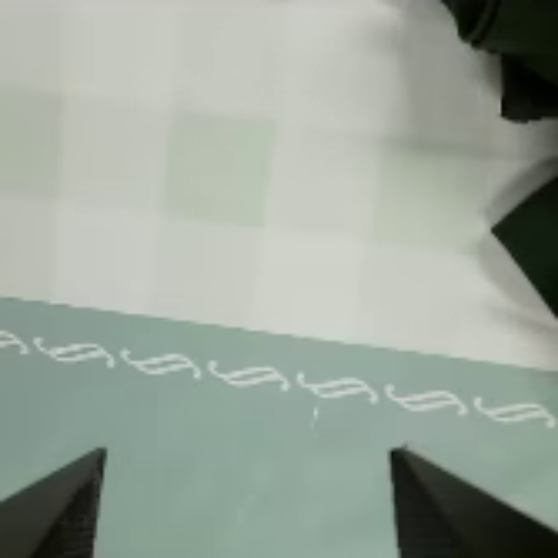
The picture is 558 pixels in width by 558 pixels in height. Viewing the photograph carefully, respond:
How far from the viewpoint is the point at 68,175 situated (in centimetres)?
29.2

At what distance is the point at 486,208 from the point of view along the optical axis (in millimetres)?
293

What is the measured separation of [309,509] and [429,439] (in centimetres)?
5.8

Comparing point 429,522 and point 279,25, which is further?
point 279,25

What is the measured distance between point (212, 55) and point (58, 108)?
6.1 centimetres

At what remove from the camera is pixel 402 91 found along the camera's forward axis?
0.938 ft

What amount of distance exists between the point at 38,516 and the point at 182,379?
162 mm

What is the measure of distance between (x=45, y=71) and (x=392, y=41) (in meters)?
0.128

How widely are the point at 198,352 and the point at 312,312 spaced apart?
48mm

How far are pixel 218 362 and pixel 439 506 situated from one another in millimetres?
156

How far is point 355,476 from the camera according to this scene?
1.024 ft

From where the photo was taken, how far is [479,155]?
0.950 ft

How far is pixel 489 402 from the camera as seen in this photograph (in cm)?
30.6

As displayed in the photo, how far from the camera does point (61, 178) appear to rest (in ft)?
0.959

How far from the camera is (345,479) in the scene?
0.312 metres

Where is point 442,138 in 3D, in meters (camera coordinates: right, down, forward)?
(0.060, -0.051, 0.289)

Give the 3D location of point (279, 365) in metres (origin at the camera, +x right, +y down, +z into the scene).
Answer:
(0.000, 0.035, 0.305)

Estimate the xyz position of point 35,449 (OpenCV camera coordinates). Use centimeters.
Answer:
(-10.2, 7.1, 31.2)

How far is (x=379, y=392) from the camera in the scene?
306 millimetres

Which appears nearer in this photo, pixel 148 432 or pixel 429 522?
pixel 429 522
